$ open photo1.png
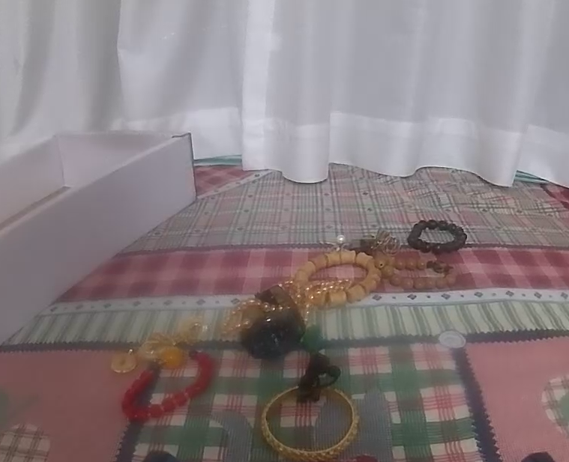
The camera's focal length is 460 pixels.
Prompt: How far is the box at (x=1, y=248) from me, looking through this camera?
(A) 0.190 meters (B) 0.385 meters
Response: (B) 0.385 meters

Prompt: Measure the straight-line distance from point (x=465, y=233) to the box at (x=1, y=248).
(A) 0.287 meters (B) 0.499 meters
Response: (B) 0.499 meters

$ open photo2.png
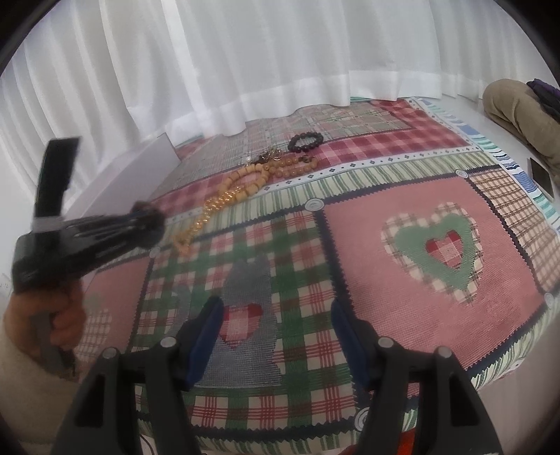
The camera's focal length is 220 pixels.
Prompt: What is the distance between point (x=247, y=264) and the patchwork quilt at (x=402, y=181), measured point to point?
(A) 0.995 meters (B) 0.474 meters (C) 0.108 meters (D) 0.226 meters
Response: (D) 0.226 meters

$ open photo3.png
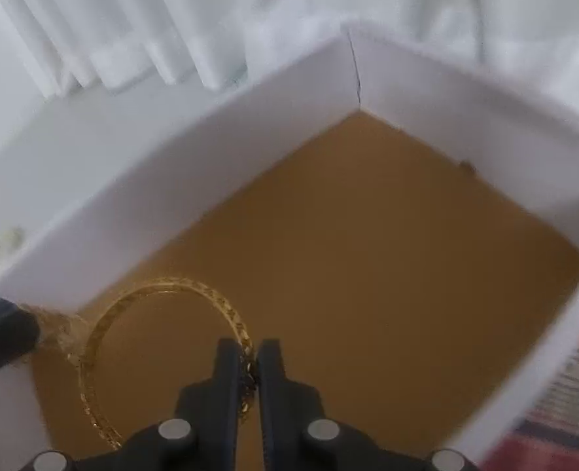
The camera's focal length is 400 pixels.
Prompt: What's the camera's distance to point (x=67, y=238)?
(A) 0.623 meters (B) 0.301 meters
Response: (B) 0.301 meters

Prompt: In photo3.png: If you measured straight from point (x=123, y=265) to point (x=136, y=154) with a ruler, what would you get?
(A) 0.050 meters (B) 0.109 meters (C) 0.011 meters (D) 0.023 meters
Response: (B) 0.109 meters

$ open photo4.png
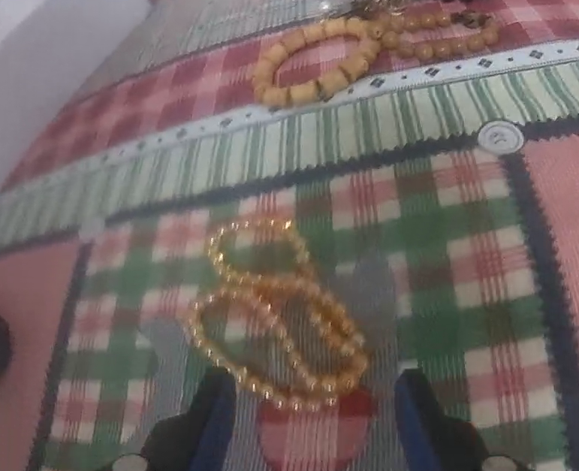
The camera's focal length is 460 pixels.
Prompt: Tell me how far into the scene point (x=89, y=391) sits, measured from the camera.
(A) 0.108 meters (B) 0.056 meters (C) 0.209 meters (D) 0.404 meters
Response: (C) 0.209 meters

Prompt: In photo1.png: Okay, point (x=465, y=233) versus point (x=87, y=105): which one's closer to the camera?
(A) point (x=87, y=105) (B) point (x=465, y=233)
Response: (B) point (x=465, y=233)

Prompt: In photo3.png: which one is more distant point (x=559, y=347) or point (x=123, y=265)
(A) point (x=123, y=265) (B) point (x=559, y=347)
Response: (A) point (x=123, y=265)

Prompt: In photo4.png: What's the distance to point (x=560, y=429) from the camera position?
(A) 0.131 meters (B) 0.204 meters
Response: (A) 0.131 meters

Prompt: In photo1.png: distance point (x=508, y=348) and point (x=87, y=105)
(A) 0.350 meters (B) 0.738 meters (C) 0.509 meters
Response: (B) 0.738 meters

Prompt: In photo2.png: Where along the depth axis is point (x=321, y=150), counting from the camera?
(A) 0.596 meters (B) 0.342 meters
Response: (B) 0.342 meters

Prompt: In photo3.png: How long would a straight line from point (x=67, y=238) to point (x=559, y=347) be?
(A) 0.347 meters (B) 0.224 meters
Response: (A) 0.347 meters

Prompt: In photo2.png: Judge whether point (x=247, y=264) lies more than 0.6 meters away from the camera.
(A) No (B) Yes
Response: (A) No

